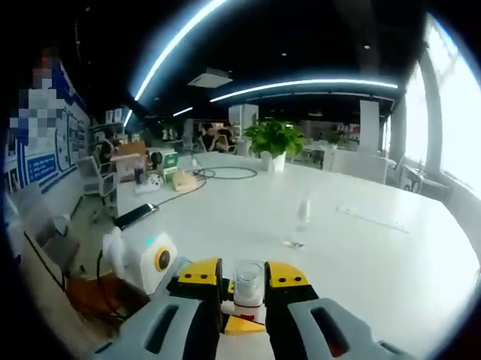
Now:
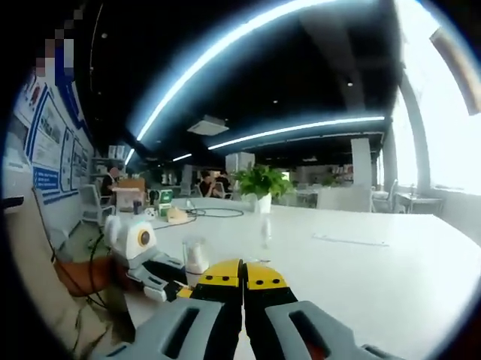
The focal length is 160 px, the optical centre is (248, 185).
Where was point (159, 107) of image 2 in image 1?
[156, 64]
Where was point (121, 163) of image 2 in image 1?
[119, 126]
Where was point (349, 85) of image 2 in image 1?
[366, 47]
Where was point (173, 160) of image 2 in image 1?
[174, 115]
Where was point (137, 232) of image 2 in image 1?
[153, 256]
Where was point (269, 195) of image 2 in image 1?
[284, 154]
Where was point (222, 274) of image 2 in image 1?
on the gripper
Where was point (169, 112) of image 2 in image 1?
[167, 67]
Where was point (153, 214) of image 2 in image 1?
[158, 183]
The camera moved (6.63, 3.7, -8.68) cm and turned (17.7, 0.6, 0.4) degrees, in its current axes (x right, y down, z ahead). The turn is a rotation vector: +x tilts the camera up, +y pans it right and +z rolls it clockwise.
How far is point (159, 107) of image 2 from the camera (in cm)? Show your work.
Match in image 1: (156, 64)
Lens distortion: too large to triangulate
Depth ≈ 260.0 cm
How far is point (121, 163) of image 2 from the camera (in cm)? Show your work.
Match in image 1: (119, 126)
Lens distortion: too large to triangulate
Depth ≈ 383.9 cm
